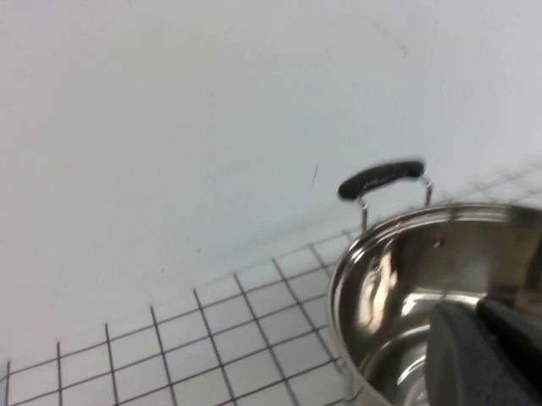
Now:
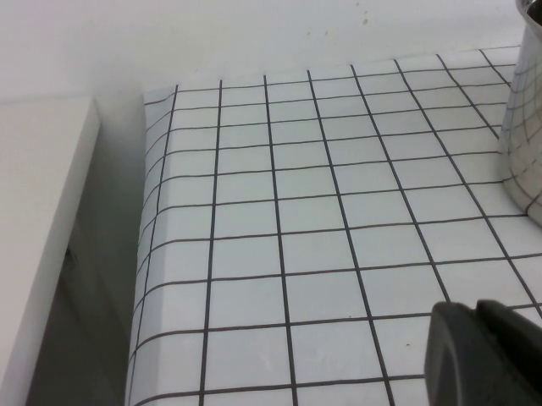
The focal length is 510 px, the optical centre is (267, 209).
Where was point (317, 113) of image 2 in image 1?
[167, 377]
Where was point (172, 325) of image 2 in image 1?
out of view
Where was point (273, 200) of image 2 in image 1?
out of view
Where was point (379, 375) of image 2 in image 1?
out of view
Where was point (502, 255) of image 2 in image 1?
out of view
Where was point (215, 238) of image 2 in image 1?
out of view
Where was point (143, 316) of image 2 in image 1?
out of view
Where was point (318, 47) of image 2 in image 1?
[156, 287]
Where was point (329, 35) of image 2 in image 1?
[165, 274]
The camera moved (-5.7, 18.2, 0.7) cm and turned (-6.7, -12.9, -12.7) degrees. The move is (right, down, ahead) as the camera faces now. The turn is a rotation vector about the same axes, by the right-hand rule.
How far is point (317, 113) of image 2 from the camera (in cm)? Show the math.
Match in image 1: (167, 377)
Lens distortion: small
Without the rotation = (167, 377) rotated by (6.7, 12.9, 12.7) degrees = (257, 298)
Parallax in y = 298 − 113 = 185 px
Pixels from centre = 298 − 209 = 89 px
Depth = (focal length × move down − pixels from centre × move ahead) / parallax = (510 × 18.2 − 89 × 0.7) / 185 = (9282 − 62.3) / 185 = 9219.7 / 185 = 49.8 cm
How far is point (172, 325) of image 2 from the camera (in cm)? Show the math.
Match in image 1: out of view, so can't triangulate
Estimated depth ≈ 32.1 cm
